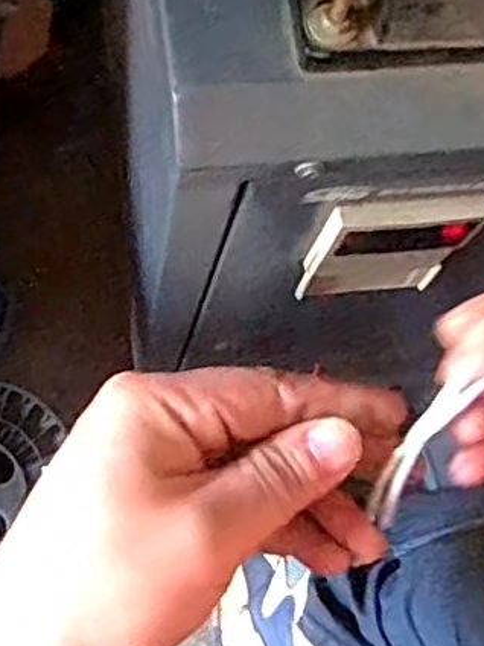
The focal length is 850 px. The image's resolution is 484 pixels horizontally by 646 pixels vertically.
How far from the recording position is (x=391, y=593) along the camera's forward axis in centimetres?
71.0

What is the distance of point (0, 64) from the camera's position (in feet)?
2.894

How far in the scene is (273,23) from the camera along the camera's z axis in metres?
0.326

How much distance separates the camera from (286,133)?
0.332 meters

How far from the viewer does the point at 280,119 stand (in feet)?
1.079

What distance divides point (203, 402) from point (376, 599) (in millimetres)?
528

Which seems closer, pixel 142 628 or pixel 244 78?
pixel 142 628

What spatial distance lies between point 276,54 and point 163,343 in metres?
0.291

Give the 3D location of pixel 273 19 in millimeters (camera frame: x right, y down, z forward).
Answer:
(11, -117, 326)

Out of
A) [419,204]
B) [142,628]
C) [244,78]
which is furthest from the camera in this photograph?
[419,204]

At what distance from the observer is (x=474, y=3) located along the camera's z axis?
314mm

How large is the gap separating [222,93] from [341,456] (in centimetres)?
14.3

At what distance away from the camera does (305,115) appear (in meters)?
0.330

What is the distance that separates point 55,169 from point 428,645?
0.666m

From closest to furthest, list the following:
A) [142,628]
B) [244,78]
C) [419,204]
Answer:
[142,628], [244,78], [419,204]

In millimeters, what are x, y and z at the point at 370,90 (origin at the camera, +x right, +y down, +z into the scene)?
(48, -90, 332)

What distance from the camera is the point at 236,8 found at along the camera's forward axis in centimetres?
32.8

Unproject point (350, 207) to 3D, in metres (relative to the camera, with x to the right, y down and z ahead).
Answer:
(0.048, -0.053, 0.393)

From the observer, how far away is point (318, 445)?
0.851 ft

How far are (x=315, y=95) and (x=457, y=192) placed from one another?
0.340 ft

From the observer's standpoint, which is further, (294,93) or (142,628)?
(294,93)

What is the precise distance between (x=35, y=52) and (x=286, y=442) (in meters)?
0.755
